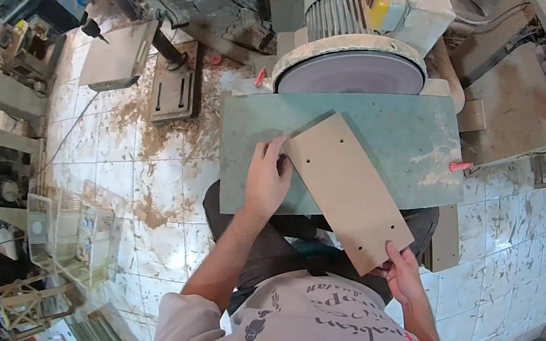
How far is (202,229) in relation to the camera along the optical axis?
1.105 m

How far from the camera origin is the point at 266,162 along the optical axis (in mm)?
421

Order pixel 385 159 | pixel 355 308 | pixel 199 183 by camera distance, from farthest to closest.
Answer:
1. pixel 199 183
2. pixel 385 159
3. pixel 355 308

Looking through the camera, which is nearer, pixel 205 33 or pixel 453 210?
pixel 453 210

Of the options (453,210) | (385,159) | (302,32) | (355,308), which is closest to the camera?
(355,308)

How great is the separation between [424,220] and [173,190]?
1.024 m

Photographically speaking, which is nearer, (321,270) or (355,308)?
(355,308)

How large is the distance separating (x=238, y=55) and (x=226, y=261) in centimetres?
101.2

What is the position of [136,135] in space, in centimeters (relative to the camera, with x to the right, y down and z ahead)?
(-71.9, -16.8, 119.1)

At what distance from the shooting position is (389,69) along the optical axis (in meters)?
0.385

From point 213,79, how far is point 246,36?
271 millimetres

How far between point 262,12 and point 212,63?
374 mm

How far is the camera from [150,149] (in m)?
1.171

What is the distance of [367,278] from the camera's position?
0.532 m

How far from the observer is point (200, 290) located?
0.369m

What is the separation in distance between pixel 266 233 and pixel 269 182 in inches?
11.38

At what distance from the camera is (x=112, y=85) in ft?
2.282

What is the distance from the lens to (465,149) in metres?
0.953

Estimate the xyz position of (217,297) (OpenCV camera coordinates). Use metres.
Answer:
(-0.092, 0.207, 0.372)

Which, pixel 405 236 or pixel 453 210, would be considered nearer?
pixel 405 236

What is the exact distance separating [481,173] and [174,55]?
5.305 feet

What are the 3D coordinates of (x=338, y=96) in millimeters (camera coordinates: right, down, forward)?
(131, -147, 487)

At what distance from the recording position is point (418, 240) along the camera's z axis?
1.805ft
